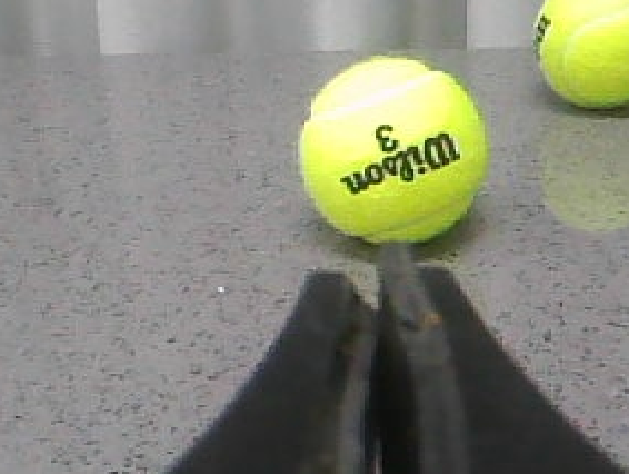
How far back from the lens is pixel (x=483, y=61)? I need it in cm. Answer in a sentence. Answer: From the lens, pixel (x=483, y=61) is about 63.7 centimeters away.
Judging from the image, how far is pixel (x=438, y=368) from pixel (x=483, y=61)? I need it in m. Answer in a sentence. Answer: In the real scene, pixel (x=438, y=368) and pixel (x=483, y=61) are separated by 0.564 meters, point to point.
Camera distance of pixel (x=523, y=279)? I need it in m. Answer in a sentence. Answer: From the viewpoint of this photo, pixel (x=523, y=279) is 0.377 meters away.
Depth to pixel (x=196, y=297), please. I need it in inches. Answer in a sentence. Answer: From the viewpoint of this photo, pixel (x=196, y=297) is 14.9 inches away.
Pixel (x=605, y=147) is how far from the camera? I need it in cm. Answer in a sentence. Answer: From the lens, pixel (x=605, y=147) is about 49.1 centimeters away.
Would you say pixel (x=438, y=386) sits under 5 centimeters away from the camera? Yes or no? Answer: No
